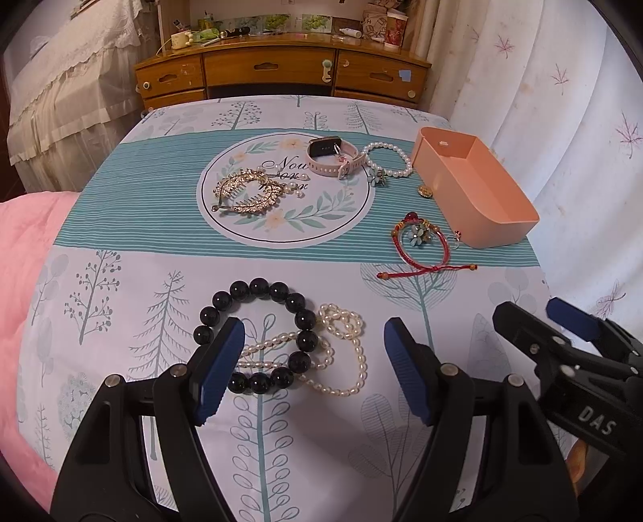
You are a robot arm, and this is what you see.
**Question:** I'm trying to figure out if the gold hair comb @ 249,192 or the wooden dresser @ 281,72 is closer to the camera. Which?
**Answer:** The gold hair comb is closest.

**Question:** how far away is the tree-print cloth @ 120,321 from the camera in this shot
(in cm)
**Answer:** Maybe 16.4 cm.

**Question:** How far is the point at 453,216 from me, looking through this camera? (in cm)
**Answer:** That's 24.1 cm.

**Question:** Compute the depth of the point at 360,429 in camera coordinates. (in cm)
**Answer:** 13.9 cm, roughly.

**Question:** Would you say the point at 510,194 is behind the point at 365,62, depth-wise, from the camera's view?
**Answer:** no

